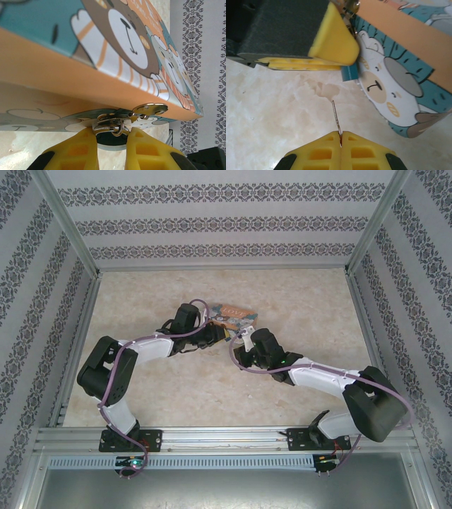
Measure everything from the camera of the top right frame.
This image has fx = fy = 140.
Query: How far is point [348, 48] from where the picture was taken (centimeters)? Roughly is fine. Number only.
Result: 10
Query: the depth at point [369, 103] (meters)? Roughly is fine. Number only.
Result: 0.19
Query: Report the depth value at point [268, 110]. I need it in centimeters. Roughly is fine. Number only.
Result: 22
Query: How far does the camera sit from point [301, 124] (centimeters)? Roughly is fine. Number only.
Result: 20
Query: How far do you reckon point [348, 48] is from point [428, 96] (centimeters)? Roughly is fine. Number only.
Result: 6
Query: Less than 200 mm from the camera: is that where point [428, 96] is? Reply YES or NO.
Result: YES.
